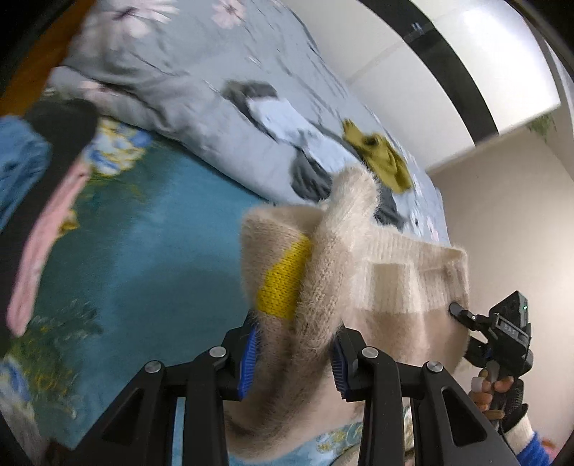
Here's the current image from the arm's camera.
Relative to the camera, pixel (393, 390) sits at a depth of 0.054m.
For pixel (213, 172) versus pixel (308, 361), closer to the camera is pixel (308, 361).
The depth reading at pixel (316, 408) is 0.104m.
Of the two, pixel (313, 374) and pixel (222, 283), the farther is pixel (222, 283).
